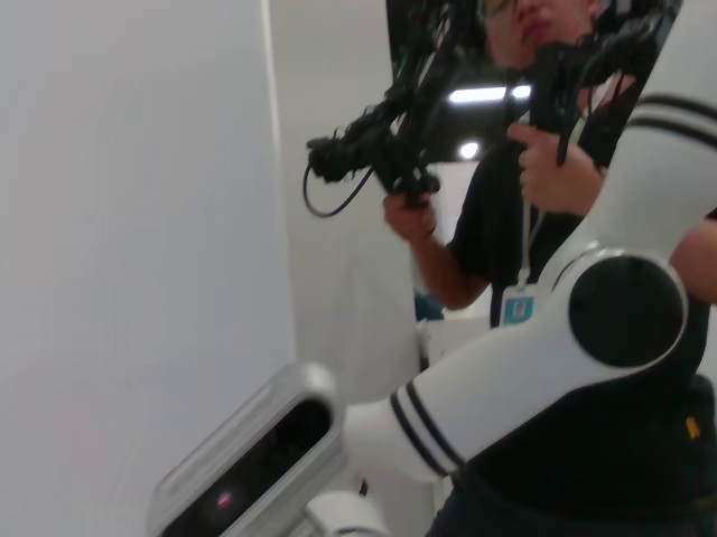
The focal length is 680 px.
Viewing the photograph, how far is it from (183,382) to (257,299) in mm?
106

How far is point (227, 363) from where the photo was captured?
66.6 cm

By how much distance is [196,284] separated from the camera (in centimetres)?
67.1

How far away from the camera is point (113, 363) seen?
0.658 m

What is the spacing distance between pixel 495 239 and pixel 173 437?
629 millimetres

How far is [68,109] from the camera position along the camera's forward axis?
0.684 metres

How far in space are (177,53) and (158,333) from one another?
284 millimetres

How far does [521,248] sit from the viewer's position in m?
1.061

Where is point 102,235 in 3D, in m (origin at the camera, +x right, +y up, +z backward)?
(-0.243, 0.035, -0.671)

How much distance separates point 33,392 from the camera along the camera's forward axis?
0.651 meters

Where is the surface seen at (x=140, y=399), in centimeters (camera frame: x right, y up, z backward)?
(-20.1, -12.3, -65.6)

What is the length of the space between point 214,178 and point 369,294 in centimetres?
91.2

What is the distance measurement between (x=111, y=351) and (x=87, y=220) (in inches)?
5.14

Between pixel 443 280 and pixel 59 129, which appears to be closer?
pixel 59 129

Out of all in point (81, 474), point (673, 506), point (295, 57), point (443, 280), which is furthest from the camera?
point (295, 57)

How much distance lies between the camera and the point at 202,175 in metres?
0.682

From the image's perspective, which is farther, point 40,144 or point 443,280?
point 443,280

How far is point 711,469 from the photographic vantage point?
93.0cm

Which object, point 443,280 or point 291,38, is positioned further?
point 291,38

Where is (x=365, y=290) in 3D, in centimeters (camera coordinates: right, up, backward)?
(3.4, -4.3, -156.2)

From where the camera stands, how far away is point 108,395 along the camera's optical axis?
0.655m

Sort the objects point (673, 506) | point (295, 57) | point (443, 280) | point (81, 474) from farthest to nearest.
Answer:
1. point (295, 57)
2. point (443, 280)
3. point (673, 506)
4. point (81, 474)

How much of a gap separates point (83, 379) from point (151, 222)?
0.539ft
